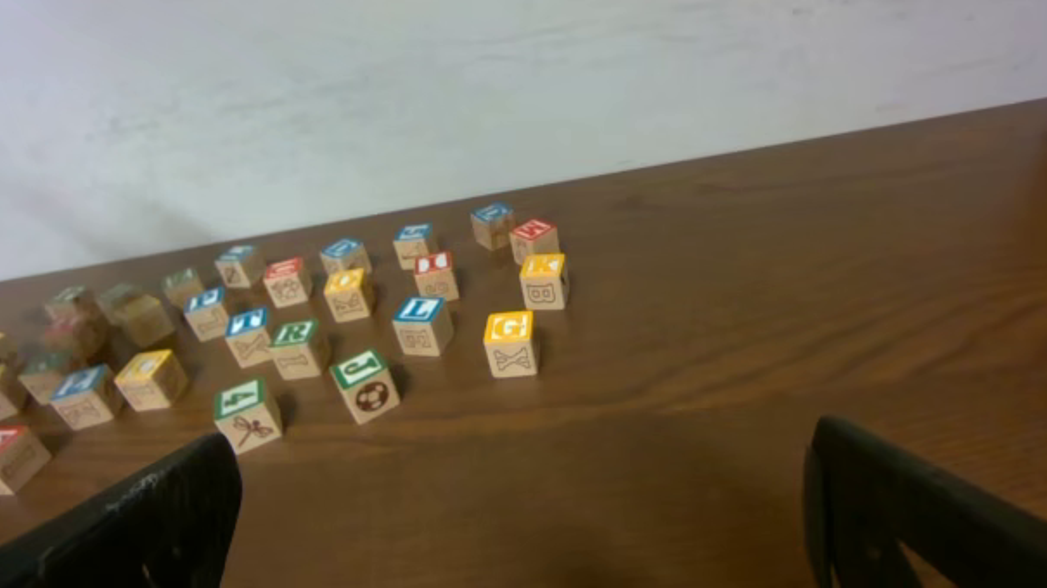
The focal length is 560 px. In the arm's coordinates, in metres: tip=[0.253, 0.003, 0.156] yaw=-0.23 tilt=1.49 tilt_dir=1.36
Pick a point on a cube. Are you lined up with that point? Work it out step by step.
Cube: at (364, 379)
Going straight down, the gripper lands: below the image
Offset right in the image ≈ -0.116 m
Offset up in the image ≈ 0.199 m
Image right, in the arm's axes = (cos(yaw), sin(yaw)) = (cos(-0.23), sin(-0.23)) = (0.974, -0.228)
Image up, in the arm's axes = (-sin(yaw), cos(yaw)) = (0.228, 0.974)
Move = offset right * image right + offset up * image up = -0.116 * (0.974, -0.228) + 0.199 * (0.228, 0.974) = (-0.068, 0.220) m
New position = tip + move = (0.253, 0.003) + (-0.068, 0.220) = (0.185, 0.223) m
Length of the move = sqrt((-0.068)^2 + 0.220^2) = 0.230 m
Lined up (within 0.02 m)? 0.230 >= 0.02, so no
